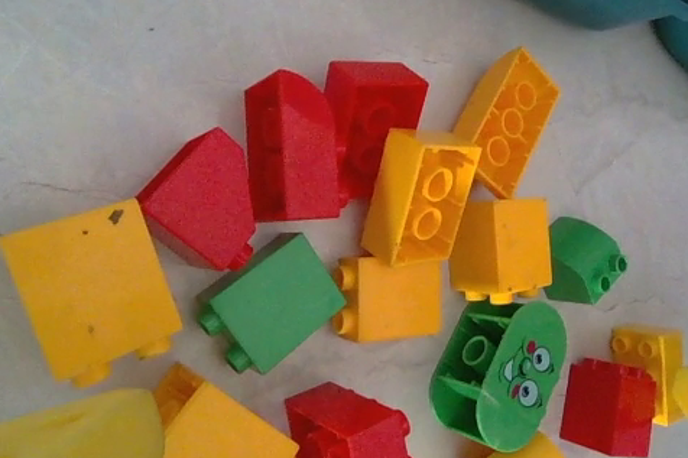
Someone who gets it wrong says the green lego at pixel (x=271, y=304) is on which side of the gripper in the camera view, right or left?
right

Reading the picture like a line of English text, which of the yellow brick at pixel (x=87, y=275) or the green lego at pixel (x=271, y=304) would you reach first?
the yellow brick

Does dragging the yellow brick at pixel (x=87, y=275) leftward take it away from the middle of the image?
yes

